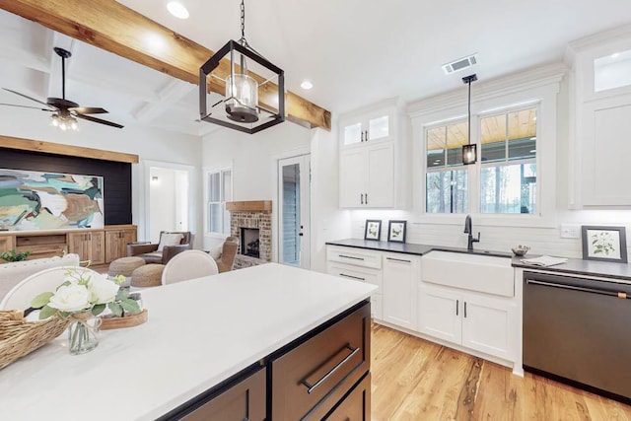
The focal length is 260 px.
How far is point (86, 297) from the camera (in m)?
0.810
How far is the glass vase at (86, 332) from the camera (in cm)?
82.6
